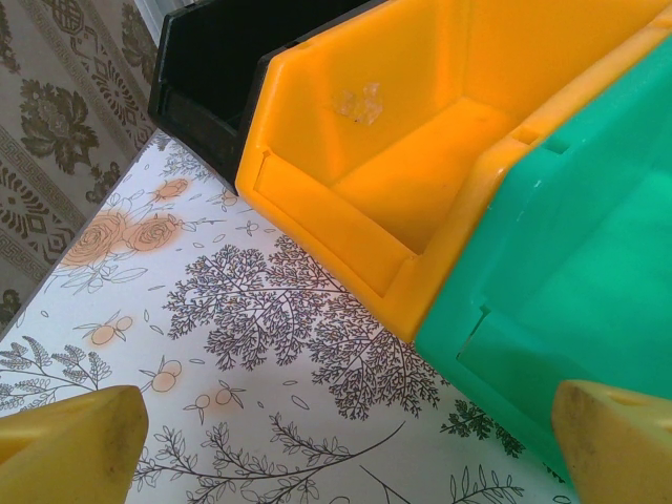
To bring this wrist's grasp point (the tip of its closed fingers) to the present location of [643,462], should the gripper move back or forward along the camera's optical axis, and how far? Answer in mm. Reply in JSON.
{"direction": "back", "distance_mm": 27}

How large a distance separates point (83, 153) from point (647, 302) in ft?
1.301

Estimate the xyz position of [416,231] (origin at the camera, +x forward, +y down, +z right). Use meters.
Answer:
(0.210, -0.011, 0.039)

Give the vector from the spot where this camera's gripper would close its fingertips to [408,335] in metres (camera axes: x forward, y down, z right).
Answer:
(0.050, -0.005, 0.022)

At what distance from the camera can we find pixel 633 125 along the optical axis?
0.145 m

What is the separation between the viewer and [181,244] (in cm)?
23.5

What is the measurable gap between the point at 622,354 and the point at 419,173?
0.434 ft

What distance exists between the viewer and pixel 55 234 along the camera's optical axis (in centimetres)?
31.7

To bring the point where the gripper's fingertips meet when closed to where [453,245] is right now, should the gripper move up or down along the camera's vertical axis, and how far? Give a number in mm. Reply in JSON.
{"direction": "up", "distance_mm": 37}

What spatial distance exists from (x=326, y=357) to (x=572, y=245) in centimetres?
11.8

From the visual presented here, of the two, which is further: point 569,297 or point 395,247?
point 569,297

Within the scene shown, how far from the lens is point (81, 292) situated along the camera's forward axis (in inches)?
8.76

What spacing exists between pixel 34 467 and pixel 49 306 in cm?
19.1

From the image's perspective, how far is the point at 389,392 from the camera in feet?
0.528

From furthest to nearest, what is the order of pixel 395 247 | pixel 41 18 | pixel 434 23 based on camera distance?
pixel 41 18 > pixel 434 23 > pixel 395 247

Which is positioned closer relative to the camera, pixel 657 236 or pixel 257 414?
pixel 257 414

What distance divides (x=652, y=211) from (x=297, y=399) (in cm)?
18.7

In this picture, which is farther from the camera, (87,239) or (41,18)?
(41,18)

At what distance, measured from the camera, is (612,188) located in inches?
6.84

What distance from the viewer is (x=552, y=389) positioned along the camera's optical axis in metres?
0.116

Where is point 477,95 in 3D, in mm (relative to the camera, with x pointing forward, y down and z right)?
(264, -103, 90)

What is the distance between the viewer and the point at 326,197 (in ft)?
0.554

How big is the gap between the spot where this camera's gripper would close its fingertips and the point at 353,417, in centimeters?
7.0

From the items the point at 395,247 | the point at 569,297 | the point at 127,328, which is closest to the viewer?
the point at 395,247

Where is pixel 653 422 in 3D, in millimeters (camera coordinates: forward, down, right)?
(69, 29, 54)

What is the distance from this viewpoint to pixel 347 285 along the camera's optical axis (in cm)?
16.0

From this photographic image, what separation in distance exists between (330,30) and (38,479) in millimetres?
196
